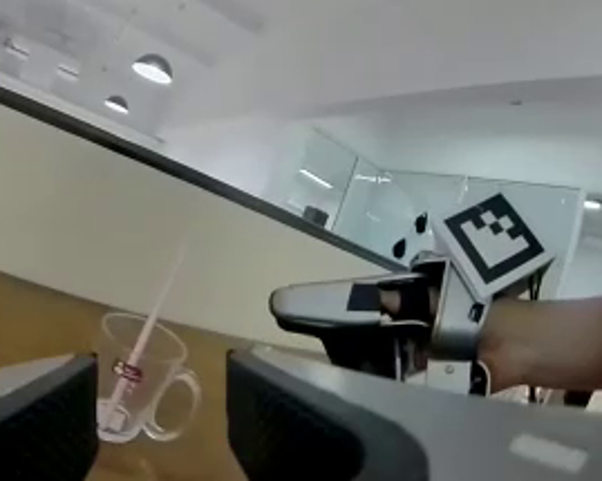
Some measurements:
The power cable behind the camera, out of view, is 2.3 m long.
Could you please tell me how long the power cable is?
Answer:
The power cable is 2.3 m long.
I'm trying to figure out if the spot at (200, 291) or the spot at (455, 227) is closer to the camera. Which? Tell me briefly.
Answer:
Looks like the spot at (455, 227).
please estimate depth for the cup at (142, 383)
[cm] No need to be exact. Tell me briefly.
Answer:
About 25 centimeters from the camera.
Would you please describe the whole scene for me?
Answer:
This is a tilted view of a bright indoor room, with two dark gripper jaws at the bottom edge and a clear, handled cup between them on a brown surface. On the right, an arm reaches in beside a gripper-like device bearing a black-and-white patterned marker. Behind them are a pale panel, glass partitions and hanging ceiling lamps.
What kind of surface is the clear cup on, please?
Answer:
It is on a brown surface that looks like a tabletop.
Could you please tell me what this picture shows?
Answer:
A clear cup with a handle and a pale stick-like item in it stands between two dark gripper jaws, while another gripper-like device with a black-and-white square marker is held by a person at the right.
